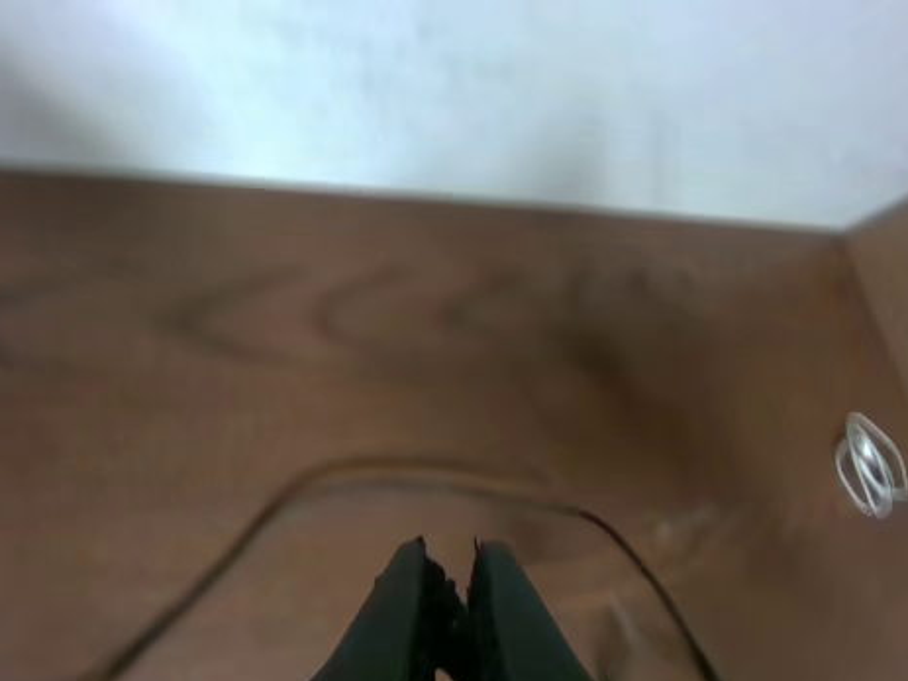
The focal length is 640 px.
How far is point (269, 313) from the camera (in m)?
0.425
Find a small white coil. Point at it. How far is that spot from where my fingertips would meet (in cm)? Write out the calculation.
Where the fingertips would meet: pixel (451, 579), depth ≈ 9.5 cm
Small white coil: pixel (869, 471), depth ≈ 72.9 cm
Ahead = object depth − fingertip depth = 72.9 − 9.5 = 63.4 cm
Right of the fingertips ≈ 47.6 cm
Down from the fingertips ≈ 10.2 cm
Total distance = √(ahead² + right² + down²) = √(63.4² + 47.6² + 10.2²) = 79.9 cm
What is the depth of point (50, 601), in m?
0.311
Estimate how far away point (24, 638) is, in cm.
30.1
